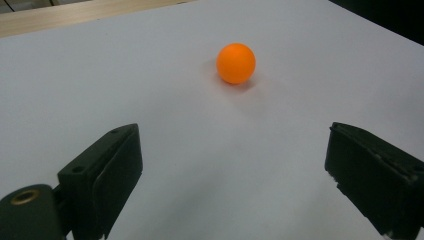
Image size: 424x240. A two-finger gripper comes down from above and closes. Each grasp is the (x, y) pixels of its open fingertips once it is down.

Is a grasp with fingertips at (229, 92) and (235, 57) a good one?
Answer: Yes

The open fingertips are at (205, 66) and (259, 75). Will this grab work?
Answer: Yes

